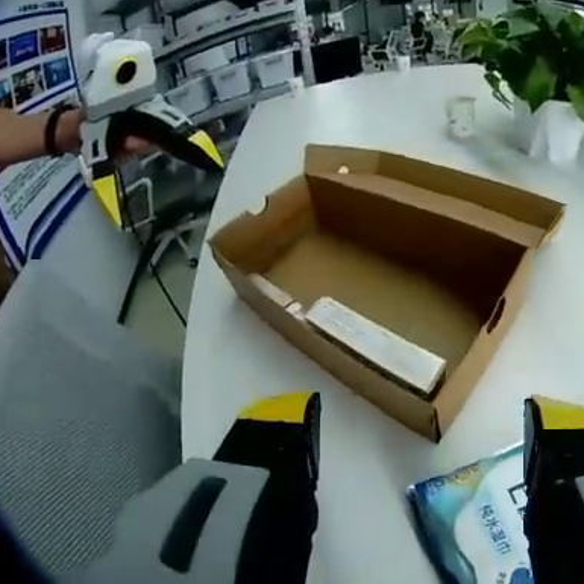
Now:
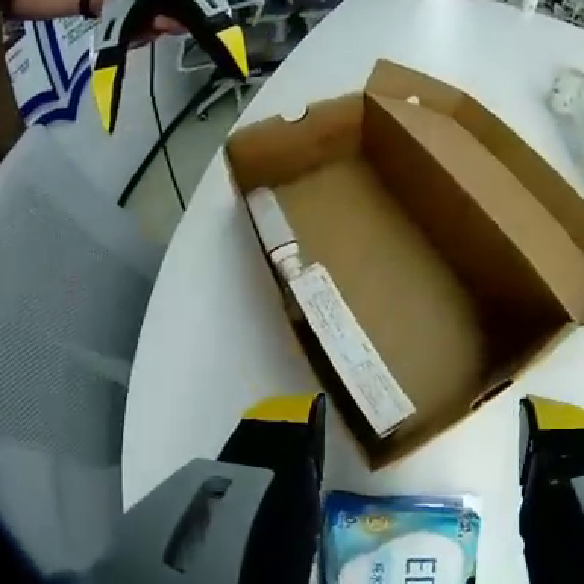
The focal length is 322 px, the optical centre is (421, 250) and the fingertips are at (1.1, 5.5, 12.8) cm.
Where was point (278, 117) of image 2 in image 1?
[246, 213]
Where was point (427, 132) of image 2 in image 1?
[365, 184]
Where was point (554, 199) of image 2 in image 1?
[487, 196]
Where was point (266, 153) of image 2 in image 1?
[248, 244]
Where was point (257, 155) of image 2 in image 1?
[241, 247]
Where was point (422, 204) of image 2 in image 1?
[384, 238]
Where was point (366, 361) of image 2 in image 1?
[389, 343]
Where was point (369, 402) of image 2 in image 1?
[406, 369]
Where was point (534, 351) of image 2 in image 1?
[511, 279]
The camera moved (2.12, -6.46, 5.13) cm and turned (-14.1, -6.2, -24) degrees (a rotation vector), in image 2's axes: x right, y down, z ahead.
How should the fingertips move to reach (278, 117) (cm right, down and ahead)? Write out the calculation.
Match in image 1: (246, 213)
Lens distortion: too large to triangulate
Depth ~ 26.1 cm
Right of the camera ~ -13.4 cm
Down from the camera ~ -12.5 cm
From the fingertips = (right, down, depth) - fingertips = (-13.4, -12.5, 26.1) - (1.1, 5.5, 12.8) = (-14.5, -18.0, 13.3) cm
Between the fingers? no
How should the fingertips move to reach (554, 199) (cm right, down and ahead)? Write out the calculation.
Match in image 1: (487, 196)
Lens distortion: small
Without the rotation = (487, 196) rotated by (14.1, 6.2, 24) degrees = (564, 152)
Disparity in y = 152 - 199 = -47 px
Pixels from centre = 152 - 250 = -98 px
Depth = (focal length * move down - pixels from centre * move ahead) / disparity = (322 * (-6.46) - (-98) * 5.13) / (-47) = (-2080.12 - (-502.74)) / (-47) = -1577.38 / (-47) = 33.6 cm
Right of the camera ~ 14.9 cm
Down from the camera ~ -5.8 cm
From the fingertips = (right, down, depth) - fingertips = (14.9, -5.8, 33.6) - (1.1, 5.5, 12.8) = (13.8, -11.3, 20.8) cm
Between the fingers? no
